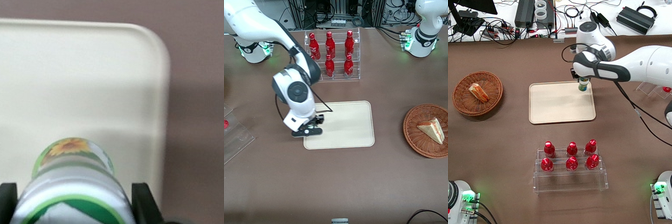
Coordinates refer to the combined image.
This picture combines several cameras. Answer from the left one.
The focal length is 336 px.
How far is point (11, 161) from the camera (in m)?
0.299
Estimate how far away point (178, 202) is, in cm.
31.1
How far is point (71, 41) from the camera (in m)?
0.287
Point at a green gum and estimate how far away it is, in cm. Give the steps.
Position in the image: (69, 219)
Opposite edges: (14, 212), (131, 212)
Size in pixels = 131 - 14 = 117 px
Physical size ≈ 4.6 cm
Depth = focal length · physical size / size in pixels = 336 · 4.6 / 117 = 13.2 cm
